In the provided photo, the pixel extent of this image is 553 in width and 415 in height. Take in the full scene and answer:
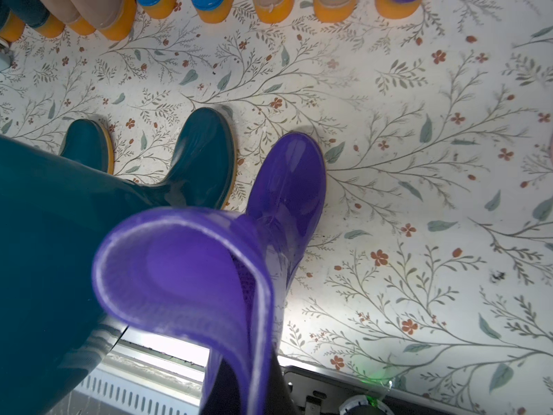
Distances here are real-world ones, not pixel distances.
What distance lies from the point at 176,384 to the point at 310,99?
41.4 cm

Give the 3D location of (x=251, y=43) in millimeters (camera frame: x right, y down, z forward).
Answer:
(-40, -232, 348)

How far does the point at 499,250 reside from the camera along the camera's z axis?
29.1 centimetres

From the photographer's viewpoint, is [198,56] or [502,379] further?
[198,56]

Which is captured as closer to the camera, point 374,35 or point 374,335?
point 374,335

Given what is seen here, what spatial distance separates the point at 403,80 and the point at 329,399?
381 mm

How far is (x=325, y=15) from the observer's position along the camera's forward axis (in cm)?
32.4

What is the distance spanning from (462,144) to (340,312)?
0.241 meters

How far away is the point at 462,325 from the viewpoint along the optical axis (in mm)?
287

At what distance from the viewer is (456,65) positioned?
313 mm

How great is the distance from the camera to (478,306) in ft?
0.943

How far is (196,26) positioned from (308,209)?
330mm

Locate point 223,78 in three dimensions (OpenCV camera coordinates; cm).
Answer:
(-8.3, -18.5, 34.8)

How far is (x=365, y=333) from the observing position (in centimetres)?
29.7

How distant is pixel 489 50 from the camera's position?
31.0cm

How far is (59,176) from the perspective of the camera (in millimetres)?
119

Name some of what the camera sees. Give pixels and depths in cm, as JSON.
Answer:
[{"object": "purple boot", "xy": [286, 180], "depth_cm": 28.2}]
